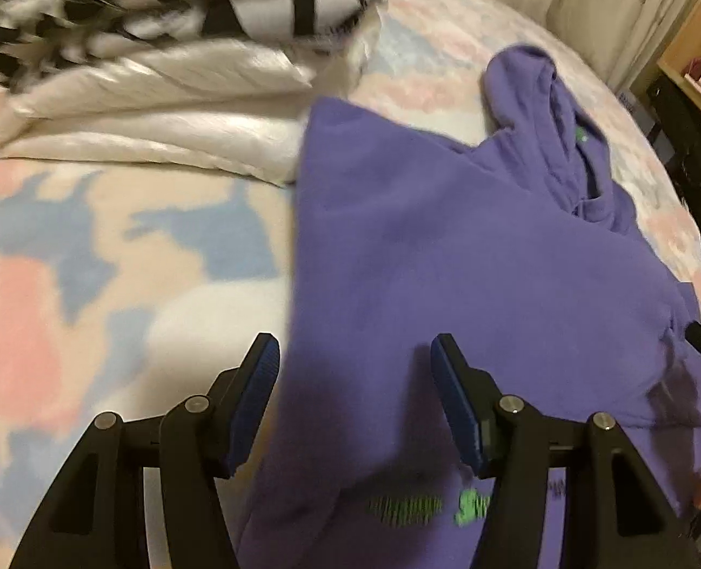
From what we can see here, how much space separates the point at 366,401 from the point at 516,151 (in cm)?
25.5

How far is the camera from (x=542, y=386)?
6.45 inches

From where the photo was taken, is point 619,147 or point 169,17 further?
point 619,147

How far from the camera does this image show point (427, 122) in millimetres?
274

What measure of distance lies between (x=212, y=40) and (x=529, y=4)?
1.373 meters

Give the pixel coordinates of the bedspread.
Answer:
[94,261]

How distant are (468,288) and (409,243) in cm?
4.2

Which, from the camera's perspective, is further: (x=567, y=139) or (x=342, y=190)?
(x=567, y=139)

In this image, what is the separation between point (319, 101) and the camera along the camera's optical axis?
0.189 metres

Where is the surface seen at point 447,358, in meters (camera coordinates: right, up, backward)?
(0.030, -0.024, -0.102)

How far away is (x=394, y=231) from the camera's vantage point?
0.180 metres

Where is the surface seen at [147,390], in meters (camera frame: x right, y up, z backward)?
(-0.094, -0.052, -0.130)

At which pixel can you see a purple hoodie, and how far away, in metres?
(446, 255), 0.186 metres

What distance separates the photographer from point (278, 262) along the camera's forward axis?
17.9cm

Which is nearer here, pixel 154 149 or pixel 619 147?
pixel 154 149

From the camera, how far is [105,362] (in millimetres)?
128

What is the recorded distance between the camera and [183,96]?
0.158 meters

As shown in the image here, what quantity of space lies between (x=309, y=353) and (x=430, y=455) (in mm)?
73

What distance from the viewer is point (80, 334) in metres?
0.128
